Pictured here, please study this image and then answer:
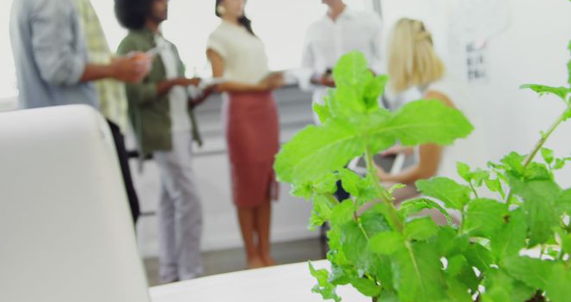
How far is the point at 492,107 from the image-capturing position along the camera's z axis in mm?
3411

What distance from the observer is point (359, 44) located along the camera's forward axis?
337 centimetres

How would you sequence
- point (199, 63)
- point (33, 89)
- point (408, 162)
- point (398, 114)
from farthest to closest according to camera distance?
point (199, 63) > point (408, 162) > point (33, 89) > point (398, 114)

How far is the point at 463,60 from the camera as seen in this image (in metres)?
3.68

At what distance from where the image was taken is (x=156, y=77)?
122 inches

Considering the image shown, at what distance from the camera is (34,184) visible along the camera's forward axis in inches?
17.8

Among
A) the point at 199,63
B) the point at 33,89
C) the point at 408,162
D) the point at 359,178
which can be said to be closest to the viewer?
the point at 359,178

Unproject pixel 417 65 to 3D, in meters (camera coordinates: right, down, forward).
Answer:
(0.53, -0.34, 2.83)

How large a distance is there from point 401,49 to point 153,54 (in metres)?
1.06

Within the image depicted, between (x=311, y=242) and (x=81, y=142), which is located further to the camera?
(x=311, y=242)

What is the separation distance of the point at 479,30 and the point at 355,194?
3.20m

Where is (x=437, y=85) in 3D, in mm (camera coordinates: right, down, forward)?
(589, -254, 2726)

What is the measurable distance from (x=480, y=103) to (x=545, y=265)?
11.0ft

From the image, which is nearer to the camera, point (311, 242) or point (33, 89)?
point (33, 89)

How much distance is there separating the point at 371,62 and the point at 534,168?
2.92 m

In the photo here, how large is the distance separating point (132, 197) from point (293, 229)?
6.75 ft

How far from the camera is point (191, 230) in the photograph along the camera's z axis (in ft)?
10.6

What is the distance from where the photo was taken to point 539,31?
2807mm

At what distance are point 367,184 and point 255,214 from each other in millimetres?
3091

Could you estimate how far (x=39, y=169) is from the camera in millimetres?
451

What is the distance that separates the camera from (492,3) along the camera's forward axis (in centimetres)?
322

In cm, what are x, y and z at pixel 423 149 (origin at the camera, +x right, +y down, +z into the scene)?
(52, -1, 266)

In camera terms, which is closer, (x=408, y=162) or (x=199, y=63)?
(x=408, y=162)
